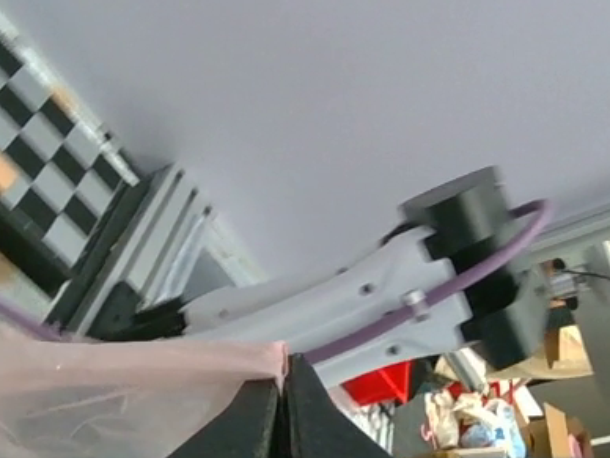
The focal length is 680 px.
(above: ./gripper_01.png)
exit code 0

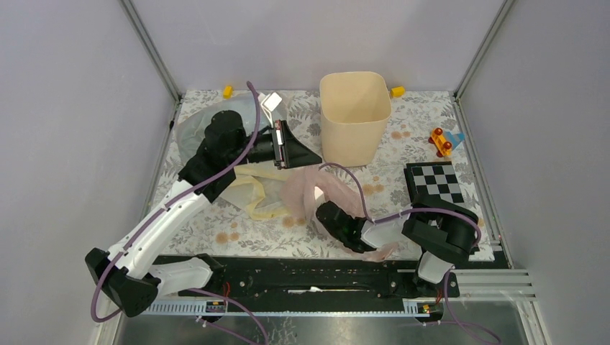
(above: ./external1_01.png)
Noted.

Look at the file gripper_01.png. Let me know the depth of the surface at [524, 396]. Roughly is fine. It's about 3855 mm away.
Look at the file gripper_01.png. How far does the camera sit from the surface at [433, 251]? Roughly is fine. That's 344 mm.
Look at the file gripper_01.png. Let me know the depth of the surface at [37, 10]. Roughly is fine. The surface at [37, 10] sits about 753 mm away.
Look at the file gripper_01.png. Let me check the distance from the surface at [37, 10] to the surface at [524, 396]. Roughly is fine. Looks like 3678 mm.
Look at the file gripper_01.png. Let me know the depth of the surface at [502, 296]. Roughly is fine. Roughly 357 mm.
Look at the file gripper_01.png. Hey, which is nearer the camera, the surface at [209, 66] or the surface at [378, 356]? The surface at [378, 356], I think.
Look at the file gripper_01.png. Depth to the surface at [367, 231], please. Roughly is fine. Depth: 882 mm.
